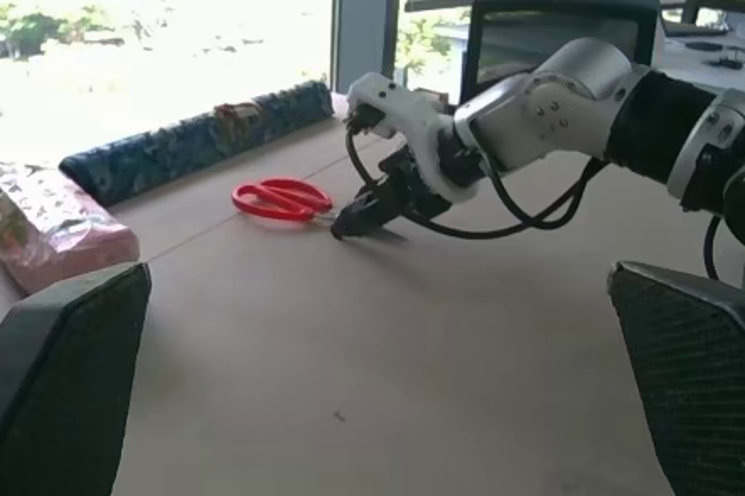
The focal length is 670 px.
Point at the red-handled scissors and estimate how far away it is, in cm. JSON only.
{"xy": [282, 198], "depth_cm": 56.5}
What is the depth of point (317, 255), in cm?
51.1
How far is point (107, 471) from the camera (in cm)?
8.0
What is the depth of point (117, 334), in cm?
8.6
